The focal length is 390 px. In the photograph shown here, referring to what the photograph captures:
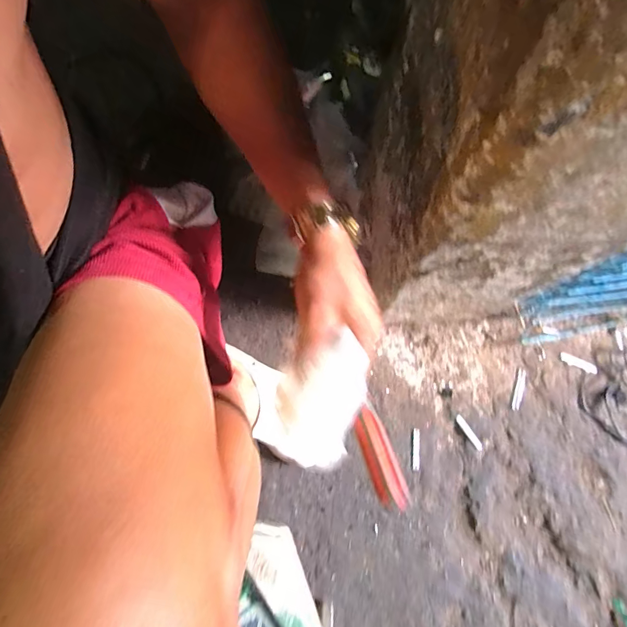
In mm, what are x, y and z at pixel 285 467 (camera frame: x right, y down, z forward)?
(-45, 250, 633)

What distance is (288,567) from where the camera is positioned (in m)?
0.407

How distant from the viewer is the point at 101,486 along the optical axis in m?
0.167

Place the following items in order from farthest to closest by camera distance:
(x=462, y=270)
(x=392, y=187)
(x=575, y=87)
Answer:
1. (x=392, y=187)
2. (x=462, y=270)
3. (x=575, y=87)

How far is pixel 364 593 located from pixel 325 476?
0.588ft

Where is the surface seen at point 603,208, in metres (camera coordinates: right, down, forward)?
(0.221, -0.080, 0.297)

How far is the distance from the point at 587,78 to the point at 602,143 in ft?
0.196

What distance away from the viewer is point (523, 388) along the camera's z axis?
0.661m

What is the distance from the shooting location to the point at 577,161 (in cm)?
23.9

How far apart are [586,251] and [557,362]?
35.2 centimetres

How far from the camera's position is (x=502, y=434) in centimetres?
64.3

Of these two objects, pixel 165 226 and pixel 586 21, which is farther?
pixel 165 226

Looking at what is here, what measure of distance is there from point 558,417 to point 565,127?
0.584 m

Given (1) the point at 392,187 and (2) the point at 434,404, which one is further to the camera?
(2) the point at 434,404

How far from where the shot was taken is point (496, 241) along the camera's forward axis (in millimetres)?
351

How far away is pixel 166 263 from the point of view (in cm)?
35.2

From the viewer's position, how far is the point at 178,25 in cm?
30.0

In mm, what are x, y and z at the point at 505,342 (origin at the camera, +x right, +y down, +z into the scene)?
(332, 50, 673)

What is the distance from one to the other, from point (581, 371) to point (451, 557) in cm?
37.6

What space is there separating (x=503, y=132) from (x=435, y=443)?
0.535 metres

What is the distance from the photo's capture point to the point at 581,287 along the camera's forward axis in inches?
21.63

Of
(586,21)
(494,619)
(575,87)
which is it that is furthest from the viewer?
(494,619)

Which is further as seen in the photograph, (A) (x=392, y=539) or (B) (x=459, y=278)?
(A) (x=392, y=539)
